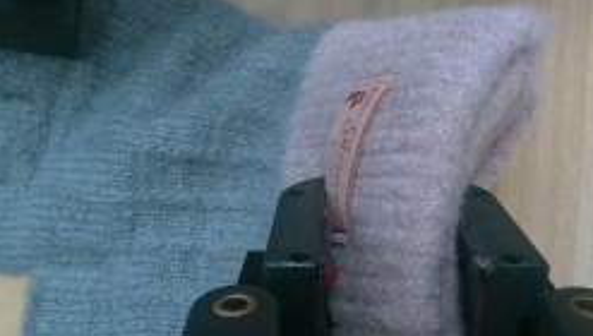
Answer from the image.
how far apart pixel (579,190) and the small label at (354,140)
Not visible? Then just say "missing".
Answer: ~0.081 m.
